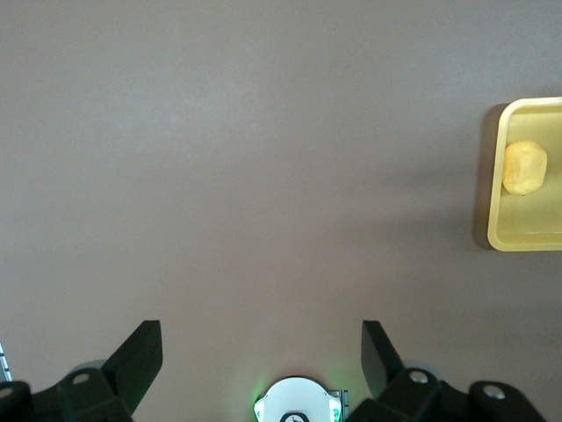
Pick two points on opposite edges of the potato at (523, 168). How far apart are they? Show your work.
True span ~ 9.2 cm
Edge pixels: (521, 195), (527, 140)
Span in the image = sqrt((527 - 521)**2 + (195 - 140)**2) = 55 px
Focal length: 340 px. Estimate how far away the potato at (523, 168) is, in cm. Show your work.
Depth = focal length * true span / span in the image = 340 * 9.2 / 55 = 56.9 cm
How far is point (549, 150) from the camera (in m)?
0.584
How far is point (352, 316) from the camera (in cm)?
67.5
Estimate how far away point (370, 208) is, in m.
0.626
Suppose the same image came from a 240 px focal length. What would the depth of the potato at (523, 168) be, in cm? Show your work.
Depth = focal length * true span / span in the image = 240 * 9.2 / 55 = 40.1 cm
